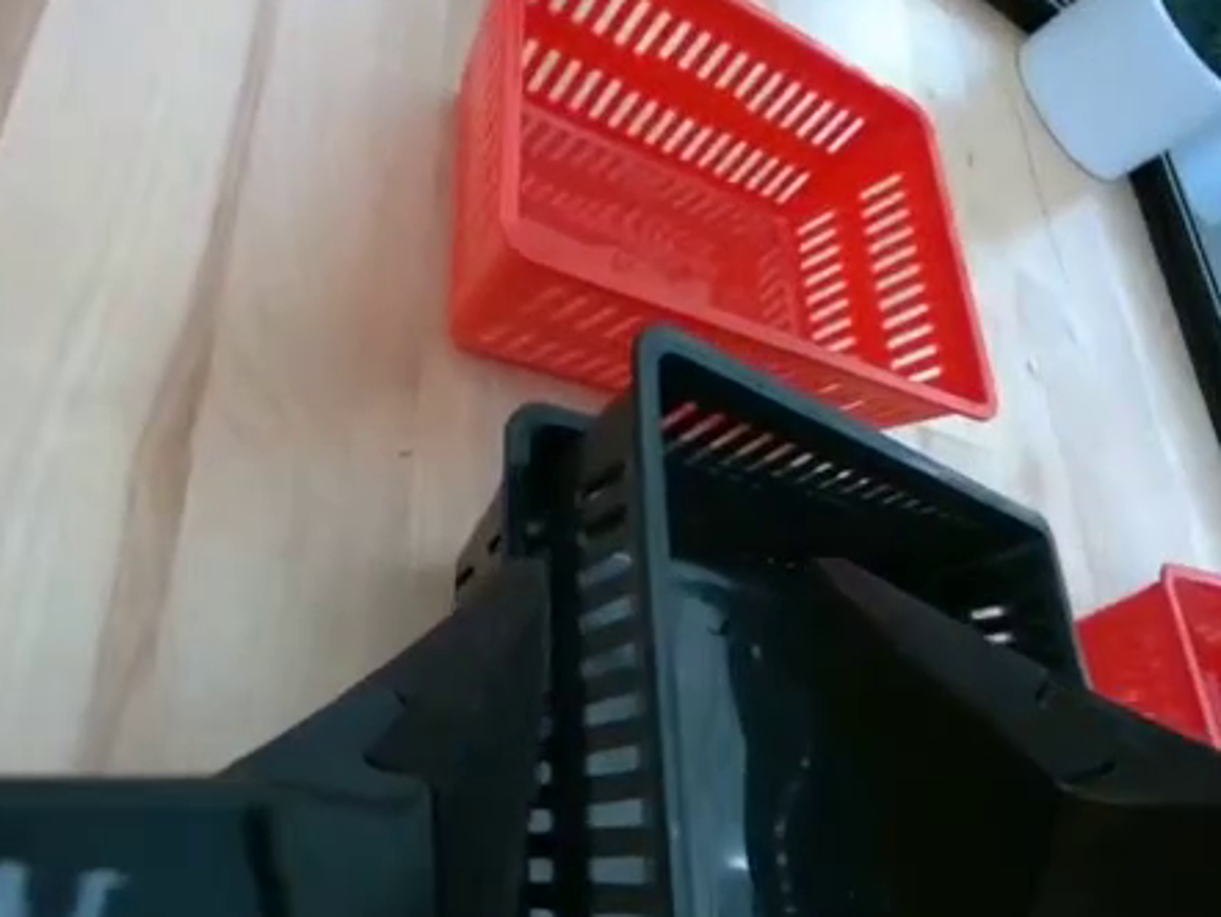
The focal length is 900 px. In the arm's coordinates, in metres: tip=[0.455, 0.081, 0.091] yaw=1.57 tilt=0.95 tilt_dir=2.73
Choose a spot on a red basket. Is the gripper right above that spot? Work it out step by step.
Red basket: at (700, 175)
Where the gripper would land: (631, 614)
Error right in the picture ≈ 0.077 m
Error up in the picture ≈ 0.178 m
Picture right, in the arm's axes = (cos(yaw), sin(yaw)) = (cos(1.57), sin(1.57)) = (0.001, 1.000)
Picture up, in the arm's axes = (-sin(yaw), cos(yaw)) = (-1.000, 0.001)
Move = error right × picture right + error up × picture up = 0.077 × (0.001, 1.000) + 0.178 × (-1.000, 0.001) = (-0.178, 0.077) m
New position = tip + move = (0.455, 0.081) + (-0.178, 0.077) = (0.277, 0.158) m
Length of the move = √((-0.178)² + 0.077²) = 0.194 m
Lined up (within 0.02 m)? 0.194 ≥ 0.02, so no
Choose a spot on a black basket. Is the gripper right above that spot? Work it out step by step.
Black basket: at (716, 487)
Where the gripper would land: (631, 614)
Error right in the picture ≈ 0.044 m
Error up in the picture ≈ 0.043 m
Picture right, in the arm's axes = (cos(yaw), sin(yaw)) = (cos(1.57), sin(1.57)) = (0.001, 1.000)
Picture up, in the arm's axes = (-sin(yaw), cos(yaw)) = (-1.000, 0.001)
Move = error right × picture right + error up × picture up = 0.044 × (0.001, 1.000) + 0.043 × (-1.000, 0.001) = (-0.043, 0.044) m
New position = tip + move = (0.455, 0.081) + (-0.043, 0.044) = (0.412, 0.125) m
Length of the move = √((-0.043)² + 0.044²) = 0.062 m
Lined up (within 0.02 m)? 0.062 ≥ 0.02, so no
